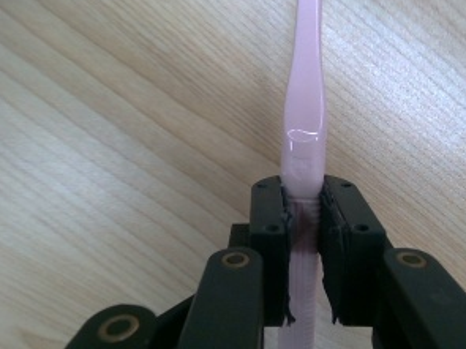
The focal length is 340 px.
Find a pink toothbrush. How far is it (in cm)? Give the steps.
Pixel: (304, 114)
Endpoints: (283, 184), (321, 185)
Size in pixels = √((321 − 283)² + (185 − 184)²) = 38 px
Physical size ≈ 1.1 cm
Distance = focal length × physical size ÷ size in pixels = 340 × 1.1 ÷ 38 = 9.8 cm
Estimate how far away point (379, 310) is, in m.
0.074
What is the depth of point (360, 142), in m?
0.128
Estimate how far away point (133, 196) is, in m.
0.139
